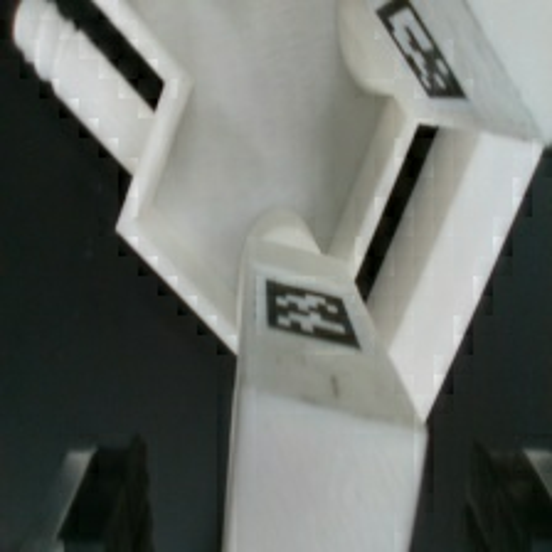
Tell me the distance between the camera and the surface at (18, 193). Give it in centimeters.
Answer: approx. 14.5 cm
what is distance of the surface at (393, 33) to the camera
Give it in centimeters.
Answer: approx. 9.6 cm
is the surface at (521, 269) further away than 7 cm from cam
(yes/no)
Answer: yes
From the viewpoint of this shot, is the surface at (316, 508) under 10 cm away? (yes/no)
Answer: yes
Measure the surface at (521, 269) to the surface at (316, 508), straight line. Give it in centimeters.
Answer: approx. 14.1 cm
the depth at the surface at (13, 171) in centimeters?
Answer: approx. 14.4 cm
